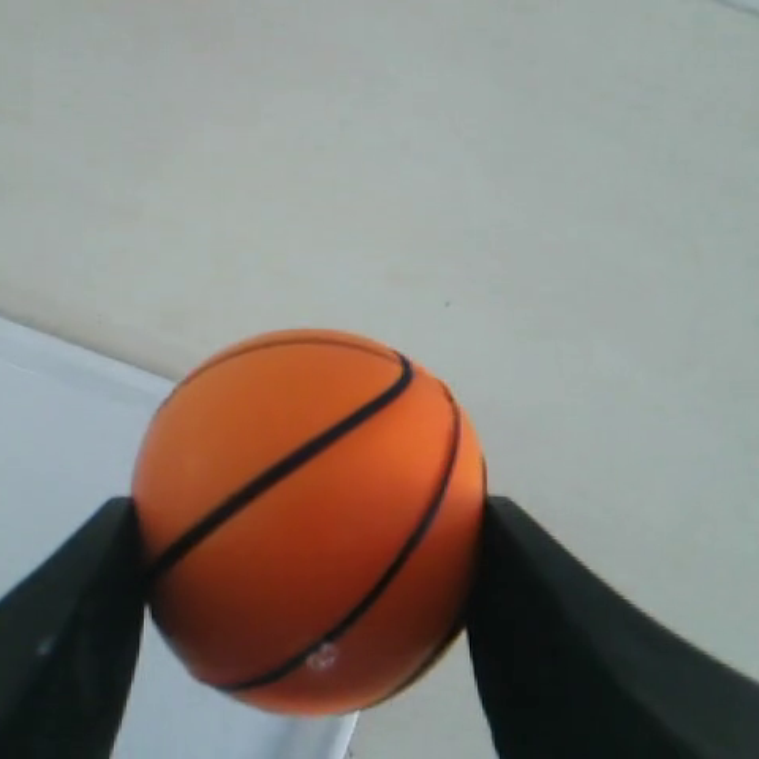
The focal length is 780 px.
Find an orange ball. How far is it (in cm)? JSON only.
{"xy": [309, 478], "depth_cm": 9.9}
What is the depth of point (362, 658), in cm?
10.1
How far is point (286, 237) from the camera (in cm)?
33.6
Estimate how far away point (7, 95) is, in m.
0.34
